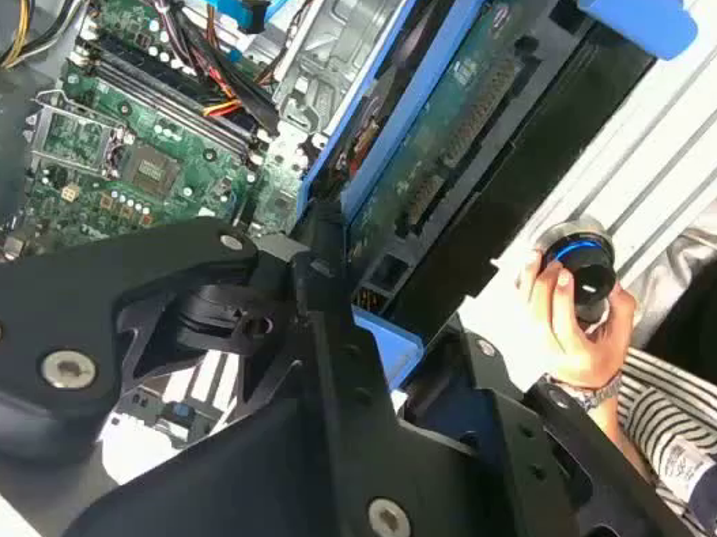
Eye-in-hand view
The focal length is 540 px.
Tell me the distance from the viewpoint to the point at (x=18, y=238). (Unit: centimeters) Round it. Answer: About 46 centimeters.
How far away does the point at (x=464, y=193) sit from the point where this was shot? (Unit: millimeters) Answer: About 113 millimeters from the camera.
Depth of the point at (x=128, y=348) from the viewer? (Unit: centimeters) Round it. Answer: Depth: 9 centimeters.
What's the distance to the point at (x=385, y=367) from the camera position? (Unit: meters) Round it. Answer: The point at (x=385, y=367) sits about 0.12 meters away.
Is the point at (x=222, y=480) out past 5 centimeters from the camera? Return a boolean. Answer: true
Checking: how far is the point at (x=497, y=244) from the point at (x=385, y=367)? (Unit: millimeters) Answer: About 37 millimeters, straight-line.
